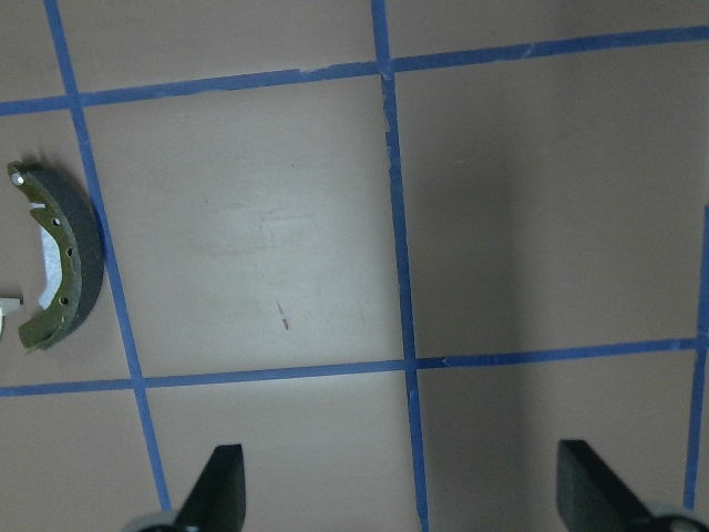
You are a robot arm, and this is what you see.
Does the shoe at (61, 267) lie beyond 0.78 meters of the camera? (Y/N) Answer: N
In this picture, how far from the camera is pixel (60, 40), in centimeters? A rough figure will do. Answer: 38 centimeters
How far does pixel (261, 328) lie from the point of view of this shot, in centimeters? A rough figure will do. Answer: 44 centimeters
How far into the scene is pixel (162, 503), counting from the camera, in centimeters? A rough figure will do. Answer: 49 centimeters
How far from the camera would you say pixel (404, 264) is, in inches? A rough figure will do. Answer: 16 inches
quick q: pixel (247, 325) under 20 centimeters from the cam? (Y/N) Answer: N
